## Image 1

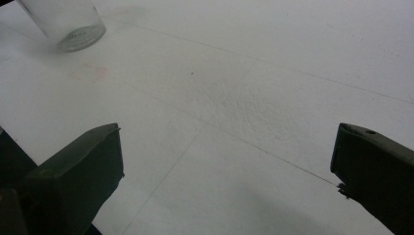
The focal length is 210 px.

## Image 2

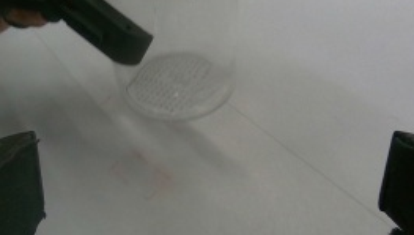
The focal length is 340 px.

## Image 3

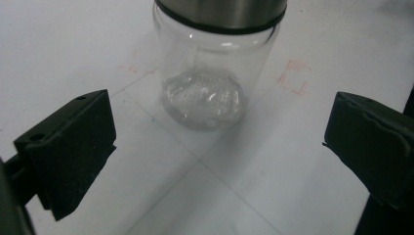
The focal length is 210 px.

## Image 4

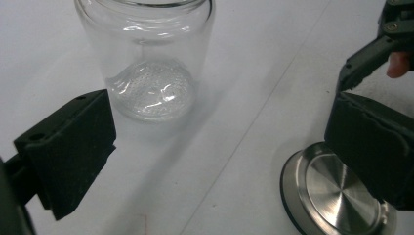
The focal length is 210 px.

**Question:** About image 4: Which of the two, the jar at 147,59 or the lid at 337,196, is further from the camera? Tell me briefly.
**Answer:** That would be the jar.

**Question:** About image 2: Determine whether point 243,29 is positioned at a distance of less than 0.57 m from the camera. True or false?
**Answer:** True.

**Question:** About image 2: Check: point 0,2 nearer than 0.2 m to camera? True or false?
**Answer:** True.

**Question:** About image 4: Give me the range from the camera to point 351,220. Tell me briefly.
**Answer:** The camera is 0.133 m from point 351,220.

